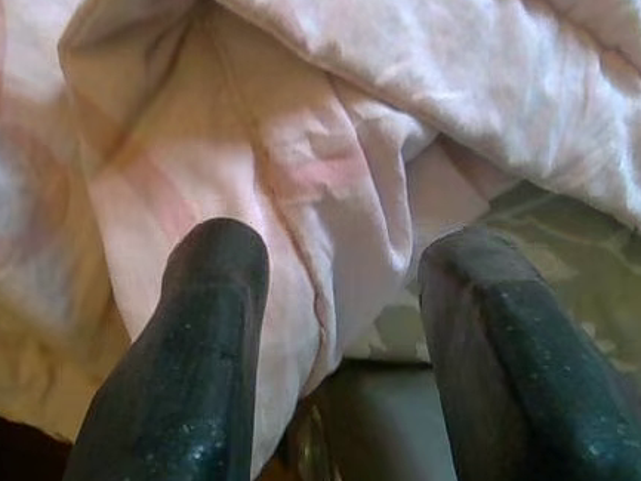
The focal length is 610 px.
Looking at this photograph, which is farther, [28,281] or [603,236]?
[603,236]

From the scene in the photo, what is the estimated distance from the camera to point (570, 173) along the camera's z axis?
196 mm

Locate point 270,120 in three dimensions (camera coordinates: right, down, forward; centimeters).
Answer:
(-1.4, -3.3, 16.3)

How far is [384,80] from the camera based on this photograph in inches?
6.32

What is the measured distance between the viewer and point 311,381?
193 mm

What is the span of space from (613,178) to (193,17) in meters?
0.146

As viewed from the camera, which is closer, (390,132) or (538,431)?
(538,431)

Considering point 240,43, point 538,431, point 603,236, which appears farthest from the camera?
point 603,236

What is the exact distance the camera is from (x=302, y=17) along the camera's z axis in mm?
149

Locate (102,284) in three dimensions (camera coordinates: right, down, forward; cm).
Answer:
(-6.9, 1.4, 18.5)

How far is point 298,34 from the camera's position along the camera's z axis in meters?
0.149

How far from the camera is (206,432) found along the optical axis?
0.185 ft

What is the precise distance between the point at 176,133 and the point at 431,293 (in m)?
0.098

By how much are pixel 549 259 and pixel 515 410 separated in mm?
197

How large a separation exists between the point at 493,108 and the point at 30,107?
13.7cm

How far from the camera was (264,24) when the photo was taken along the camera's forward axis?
0.147m

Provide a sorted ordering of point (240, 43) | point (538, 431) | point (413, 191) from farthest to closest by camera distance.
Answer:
point (413, 191) → point (240, 43) → point (538, 431)

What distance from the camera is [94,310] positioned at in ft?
0.616

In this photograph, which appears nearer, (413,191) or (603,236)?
(413,191)

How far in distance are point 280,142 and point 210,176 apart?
0.071 feet

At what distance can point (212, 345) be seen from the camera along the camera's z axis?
0.213 feet

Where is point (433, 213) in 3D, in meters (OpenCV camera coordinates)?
(0.036, -0.009, 0.195)

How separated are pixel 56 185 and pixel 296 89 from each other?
0.079 metres
